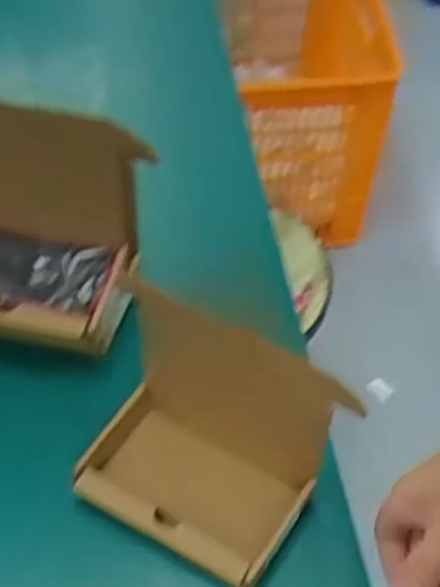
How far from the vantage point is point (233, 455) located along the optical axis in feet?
1.661

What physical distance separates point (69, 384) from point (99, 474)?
105 millimetres

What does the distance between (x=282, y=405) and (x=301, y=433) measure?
2.4cm

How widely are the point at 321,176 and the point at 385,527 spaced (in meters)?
1.379

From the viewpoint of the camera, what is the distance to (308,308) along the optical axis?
1055 millimetres

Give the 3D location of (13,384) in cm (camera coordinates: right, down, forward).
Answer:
(-15.5, 6.8, 59.1)

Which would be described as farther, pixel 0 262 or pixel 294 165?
pixel 294 165

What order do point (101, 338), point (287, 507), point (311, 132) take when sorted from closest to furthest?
point (287, 507), point (101, 338), point (311, 132)

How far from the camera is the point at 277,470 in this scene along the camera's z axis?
497mm

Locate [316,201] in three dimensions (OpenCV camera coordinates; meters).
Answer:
(0.215, -0.203, 1.816)

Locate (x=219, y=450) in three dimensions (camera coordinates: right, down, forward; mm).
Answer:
(0, 102, 509)

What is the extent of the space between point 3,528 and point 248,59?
1.895 meters

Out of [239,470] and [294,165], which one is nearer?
[239,470]

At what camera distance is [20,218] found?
0.593 metres

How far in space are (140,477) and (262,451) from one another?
0.079 m

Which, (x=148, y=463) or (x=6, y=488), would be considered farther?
(x=6, y=488)

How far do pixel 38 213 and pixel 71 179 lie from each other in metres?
0.043

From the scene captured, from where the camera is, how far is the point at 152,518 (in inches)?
18.73

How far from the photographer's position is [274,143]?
5.573ft

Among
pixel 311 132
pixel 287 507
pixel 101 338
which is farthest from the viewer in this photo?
pixel 311 132

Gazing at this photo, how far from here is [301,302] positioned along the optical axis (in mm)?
1086

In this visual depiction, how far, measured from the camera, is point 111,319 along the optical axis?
548mm

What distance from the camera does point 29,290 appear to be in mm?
558
